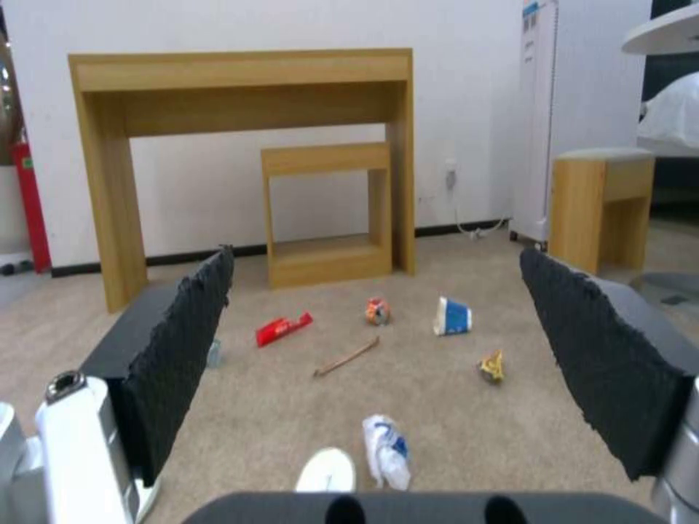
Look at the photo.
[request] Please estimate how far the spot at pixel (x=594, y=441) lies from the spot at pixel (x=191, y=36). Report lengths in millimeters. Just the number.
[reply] 2226
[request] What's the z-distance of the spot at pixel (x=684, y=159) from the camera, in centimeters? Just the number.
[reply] 226.9
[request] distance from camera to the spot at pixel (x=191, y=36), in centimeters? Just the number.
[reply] 193.7
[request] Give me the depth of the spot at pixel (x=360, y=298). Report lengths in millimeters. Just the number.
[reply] 1447
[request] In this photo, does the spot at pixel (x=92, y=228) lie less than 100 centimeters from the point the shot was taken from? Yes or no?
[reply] No.
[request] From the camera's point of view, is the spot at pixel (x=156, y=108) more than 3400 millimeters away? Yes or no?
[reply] No.
